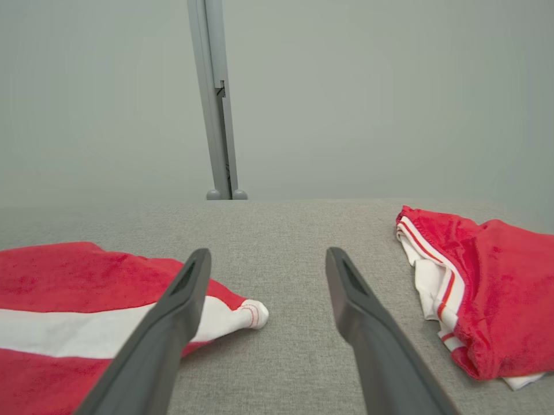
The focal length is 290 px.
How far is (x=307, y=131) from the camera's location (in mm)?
679

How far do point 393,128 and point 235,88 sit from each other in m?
0.37

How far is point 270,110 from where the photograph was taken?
656 mm

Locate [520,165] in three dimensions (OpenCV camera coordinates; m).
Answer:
(0.591, -0.103, 0.714)

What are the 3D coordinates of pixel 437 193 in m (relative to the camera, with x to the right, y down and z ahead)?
(0.408, -0.036, 0.753)

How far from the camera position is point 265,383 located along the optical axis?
0.18m

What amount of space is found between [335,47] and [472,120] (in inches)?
13.98

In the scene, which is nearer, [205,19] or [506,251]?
[506,251]

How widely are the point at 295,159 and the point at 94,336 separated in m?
0.60

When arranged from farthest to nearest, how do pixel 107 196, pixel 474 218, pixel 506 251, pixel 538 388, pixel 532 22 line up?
pixel 107 196, pixel 532 22, pixel 474 218, pixel 506 251, pixel 538 388

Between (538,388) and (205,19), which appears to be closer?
(538,388)

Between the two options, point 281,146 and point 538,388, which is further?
point 281,146

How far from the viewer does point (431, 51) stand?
0.60 m

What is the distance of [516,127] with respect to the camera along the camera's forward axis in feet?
2.20

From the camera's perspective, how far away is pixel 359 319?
3.10 inches

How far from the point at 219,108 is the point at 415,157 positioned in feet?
1.57

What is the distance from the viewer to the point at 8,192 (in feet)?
2.48

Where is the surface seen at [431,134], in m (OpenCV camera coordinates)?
(0.356, -0.169, 0.681)

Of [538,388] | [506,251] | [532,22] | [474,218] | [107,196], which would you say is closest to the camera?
[538,388]

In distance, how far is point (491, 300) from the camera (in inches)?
8.38

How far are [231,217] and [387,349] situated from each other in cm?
30.9

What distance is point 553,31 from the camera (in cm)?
57.5

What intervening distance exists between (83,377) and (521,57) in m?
0.86
